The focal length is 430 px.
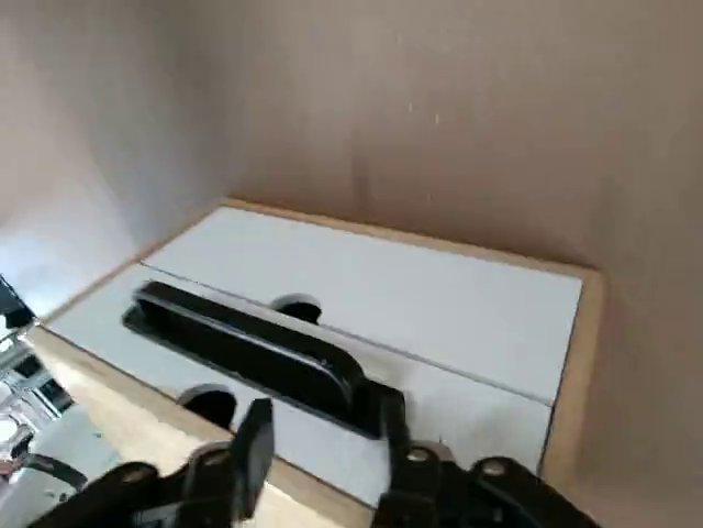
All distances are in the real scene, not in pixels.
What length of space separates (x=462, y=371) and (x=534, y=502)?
13.6 cm

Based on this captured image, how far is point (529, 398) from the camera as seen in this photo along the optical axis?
0.674 feet

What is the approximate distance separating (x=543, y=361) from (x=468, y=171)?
0.128 metres

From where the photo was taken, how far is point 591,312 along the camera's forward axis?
251 mm

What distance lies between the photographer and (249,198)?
0.411m

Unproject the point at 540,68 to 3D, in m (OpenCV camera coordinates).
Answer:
(0.100, -0.105, 0.224)

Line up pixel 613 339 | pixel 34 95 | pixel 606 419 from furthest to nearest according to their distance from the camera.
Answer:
pixel 34 95 → pixel 606 419 → pixel 613 339

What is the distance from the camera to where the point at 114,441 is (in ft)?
1.140

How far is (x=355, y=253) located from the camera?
1.055ft

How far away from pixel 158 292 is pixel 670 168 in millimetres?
297

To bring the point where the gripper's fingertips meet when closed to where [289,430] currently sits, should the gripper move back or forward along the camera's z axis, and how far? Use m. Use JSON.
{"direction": "forward", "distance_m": 0.054}

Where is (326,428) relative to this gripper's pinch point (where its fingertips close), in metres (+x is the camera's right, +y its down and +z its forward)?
(-0.004, 0.025, 0.052)

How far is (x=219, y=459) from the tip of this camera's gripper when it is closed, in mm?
55

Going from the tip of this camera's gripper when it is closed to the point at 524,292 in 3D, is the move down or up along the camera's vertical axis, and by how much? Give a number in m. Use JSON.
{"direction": "up", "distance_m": 0.038}

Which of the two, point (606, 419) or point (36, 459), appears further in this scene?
point (36, 459)

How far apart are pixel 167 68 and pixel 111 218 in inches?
11.94

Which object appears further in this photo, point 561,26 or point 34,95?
point 34,95

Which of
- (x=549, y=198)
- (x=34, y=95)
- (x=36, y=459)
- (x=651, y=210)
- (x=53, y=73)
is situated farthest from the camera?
(x=36, y=459)

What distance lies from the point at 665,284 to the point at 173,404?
11.69 inches

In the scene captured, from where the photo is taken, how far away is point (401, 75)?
0.265 meters

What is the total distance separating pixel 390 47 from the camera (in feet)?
0.847

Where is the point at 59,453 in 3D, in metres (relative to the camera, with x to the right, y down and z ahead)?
(-0.429, 0.275, 0.618)

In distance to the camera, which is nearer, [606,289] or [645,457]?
[606,289]

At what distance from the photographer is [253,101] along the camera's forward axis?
0.338 m

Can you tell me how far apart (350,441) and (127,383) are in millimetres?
139

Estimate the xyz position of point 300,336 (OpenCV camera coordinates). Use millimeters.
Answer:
(-26, 35, 213)

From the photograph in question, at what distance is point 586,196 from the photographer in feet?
0.823
